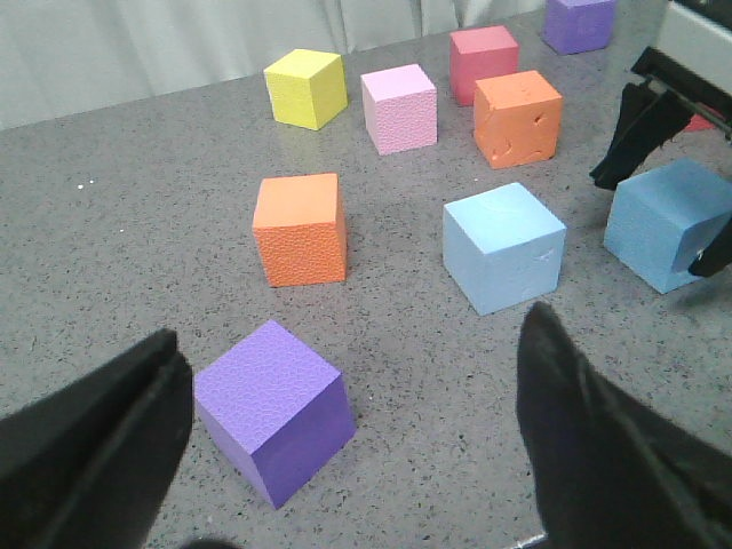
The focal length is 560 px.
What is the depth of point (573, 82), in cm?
62.9
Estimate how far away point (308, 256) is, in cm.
40.8
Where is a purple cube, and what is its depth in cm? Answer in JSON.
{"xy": [272, 408], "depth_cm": 28.1}
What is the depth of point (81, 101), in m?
0.69
